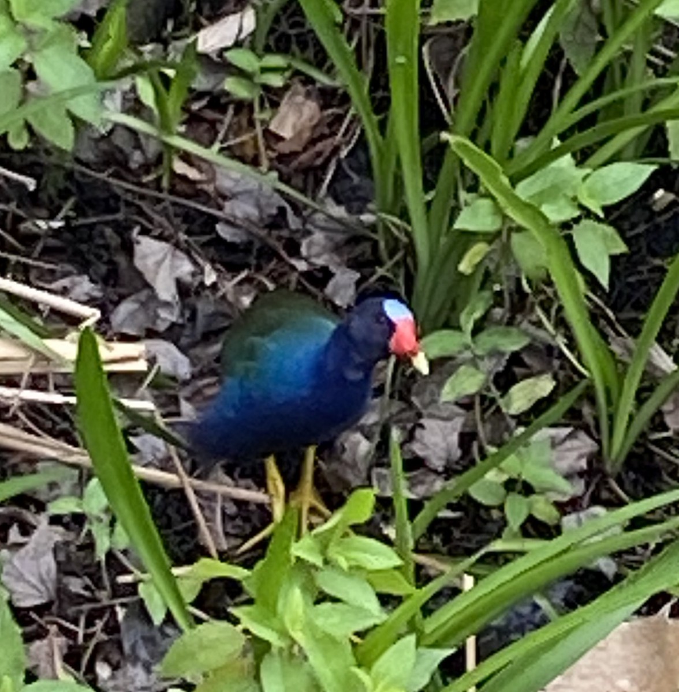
<question>0.077 metres of clearance, enough for the bird? Yes or no?</question>
<answer>No.</answer>
<question>I'm trying to figure out if the bird or the broad green leaf at (x=119, y=471) is closer to the camera. Which?</question>
<answer>The broad green leaf.</answer>
<question>Can the hand, opened 0.05 metres, get around the green grass blade at (x=557, y=272)? Yes or no?</question>
<answer>Yes.</answer>
